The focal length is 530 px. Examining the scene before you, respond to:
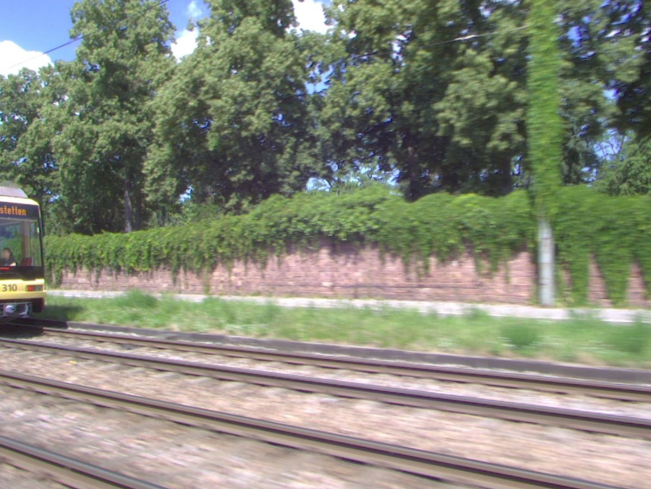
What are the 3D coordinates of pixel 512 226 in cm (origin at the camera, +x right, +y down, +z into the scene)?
(511, -49, 1442)

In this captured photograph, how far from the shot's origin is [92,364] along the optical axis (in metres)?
8.40

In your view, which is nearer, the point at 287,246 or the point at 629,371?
the point at 629,371

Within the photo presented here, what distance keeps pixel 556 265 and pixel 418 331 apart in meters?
6.55

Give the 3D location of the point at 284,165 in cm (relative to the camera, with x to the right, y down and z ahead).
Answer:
(-181, -335, 2385)

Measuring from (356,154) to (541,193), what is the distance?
12846 millimetres

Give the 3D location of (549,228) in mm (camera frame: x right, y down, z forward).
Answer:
(5729, -394, 13466)

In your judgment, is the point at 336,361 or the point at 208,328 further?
the point at 208,328

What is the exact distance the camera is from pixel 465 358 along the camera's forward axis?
757 cm

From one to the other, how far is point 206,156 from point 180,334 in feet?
52.1

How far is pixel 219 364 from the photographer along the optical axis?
8.47m

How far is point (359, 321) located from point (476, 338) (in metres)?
2.40

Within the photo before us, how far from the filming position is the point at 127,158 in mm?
32600

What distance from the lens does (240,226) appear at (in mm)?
20892

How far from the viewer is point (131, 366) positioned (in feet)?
27.1

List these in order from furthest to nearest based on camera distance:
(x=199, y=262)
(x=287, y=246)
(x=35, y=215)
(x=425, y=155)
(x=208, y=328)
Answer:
(x=425, y=155), (x=199, y=262), (x=287, y=246), (x=35, y=215), (x=208, y=328)

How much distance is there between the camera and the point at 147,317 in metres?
12.7

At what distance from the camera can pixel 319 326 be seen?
10.2m

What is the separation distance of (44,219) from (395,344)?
9.21 metres

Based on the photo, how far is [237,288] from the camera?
2106 cm

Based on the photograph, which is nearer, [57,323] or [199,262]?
[57,323]

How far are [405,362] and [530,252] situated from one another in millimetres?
7623

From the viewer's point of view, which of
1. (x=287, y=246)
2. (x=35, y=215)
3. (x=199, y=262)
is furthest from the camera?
(x=199, y=262)
